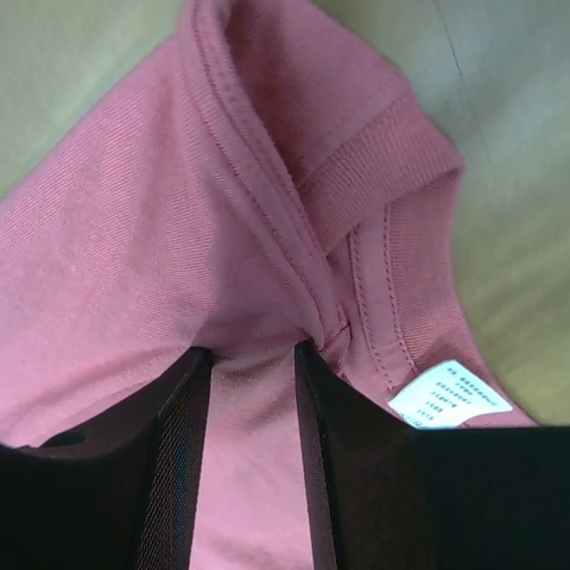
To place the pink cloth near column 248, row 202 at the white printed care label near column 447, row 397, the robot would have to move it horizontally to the right in the image.
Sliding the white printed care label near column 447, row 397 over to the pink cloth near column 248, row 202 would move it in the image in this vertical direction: up.
